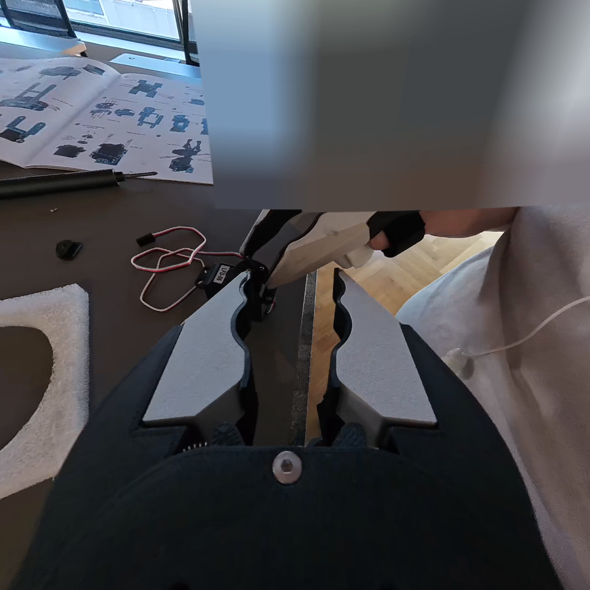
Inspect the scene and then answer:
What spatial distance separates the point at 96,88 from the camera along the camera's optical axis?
1.212ft

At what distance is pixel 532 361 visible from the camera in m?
0.136

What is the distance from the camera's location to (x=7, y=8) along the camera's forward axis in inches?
67.70

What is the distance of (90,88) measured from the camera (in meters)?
0.363

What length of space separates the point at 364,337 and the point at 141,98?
496mm

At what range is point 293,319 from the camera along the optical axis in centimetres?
20.0

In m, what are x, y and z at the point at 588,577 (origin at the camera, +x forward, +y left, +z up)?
(0.099, -0.118, -0.113)

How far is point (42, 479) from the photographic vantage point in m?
0.126

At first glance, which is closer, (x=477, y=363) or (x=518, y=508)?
(x=518, y=508)

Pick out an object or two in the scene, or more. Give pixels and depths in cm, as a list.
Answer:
- open booklet [96, 121]: 32.2 cm

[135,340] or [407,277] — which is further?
[407,277]

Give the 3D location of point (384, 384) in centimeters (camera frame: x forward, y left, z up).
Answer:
(7.1, -2.6, -2.6)

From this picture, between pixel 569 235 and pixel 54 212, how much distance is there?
0.392 m

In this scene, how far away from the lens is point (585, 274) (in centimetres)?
12.5

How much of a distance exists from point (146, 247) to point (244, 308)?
17.2 centimetres

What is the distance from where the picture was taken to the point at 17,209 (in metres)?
0.229

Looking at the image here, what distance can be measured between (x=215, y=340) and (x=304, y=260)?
0.228ft

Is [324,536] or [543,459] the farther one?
[543,459]
